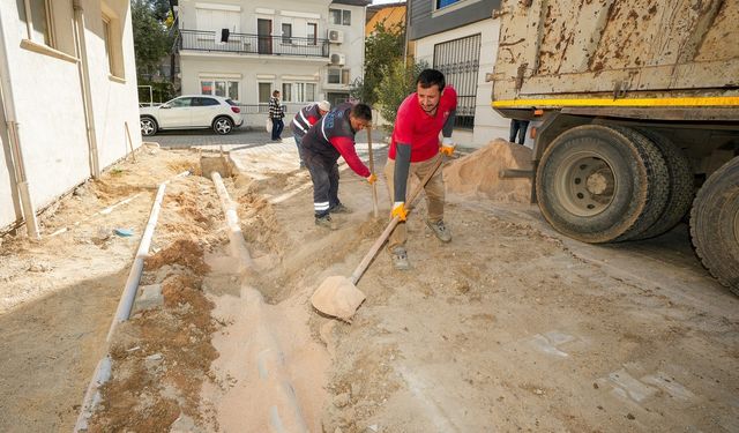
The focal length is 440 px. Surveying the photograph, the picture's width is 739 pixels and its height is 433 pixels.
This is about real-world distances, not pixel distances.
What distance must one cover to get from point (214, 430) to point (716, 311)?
3264mm

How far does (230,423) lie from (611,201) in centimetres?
351

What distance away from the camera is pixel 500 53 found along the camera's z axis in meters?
4.87

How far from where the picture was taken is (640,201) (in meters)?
3.64

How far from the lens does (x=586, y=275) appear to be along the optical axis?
3465 mm

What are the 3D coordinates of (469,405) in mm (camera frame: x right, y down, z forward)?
(507, 962, 2217)

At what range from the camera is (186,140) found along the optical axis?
14562mm

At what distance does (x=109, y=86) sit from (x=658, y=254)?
931 centimetres

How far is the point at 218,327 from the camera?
11.5ft

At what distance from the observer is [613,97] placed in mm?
3633

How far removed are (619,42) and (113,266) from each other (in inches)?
196

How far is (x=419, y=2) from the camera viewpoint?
12.5m

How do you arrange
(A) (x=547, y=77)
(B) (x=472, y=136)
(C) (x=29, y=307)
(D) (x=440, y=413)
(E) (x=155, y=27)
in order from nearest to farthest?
(D) (x=440, y=413)
(C) (x=29, y=307)
(A) (x=547, y=77)
(B) (x=472, y=136)
(E) (x=155, y=27)

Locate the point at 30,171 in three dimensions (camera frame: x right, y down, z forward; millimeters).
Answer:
(-3576, -475, 4605)

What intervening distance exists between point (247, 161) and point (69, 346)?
23.6 feet

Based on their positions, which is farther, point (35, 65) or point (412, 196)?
point (35, 65)

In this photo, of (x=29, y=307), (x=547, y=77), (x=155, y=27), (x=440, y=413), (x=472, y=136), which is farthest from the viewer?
(x=155, y=27)

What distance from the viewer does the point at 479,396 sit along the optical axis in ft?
7.46

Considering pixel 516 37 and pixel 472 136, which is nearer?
pixel 516 37

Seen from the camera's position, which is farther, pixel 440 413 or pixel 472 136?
pixel 472 136

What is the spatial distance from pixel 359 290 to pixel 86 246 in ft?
10.2

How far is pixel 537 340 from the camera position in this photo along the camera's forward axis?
2707mm

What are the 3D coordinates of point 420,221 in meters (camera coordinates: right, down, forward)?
(0.58, 0.05, 4.93)
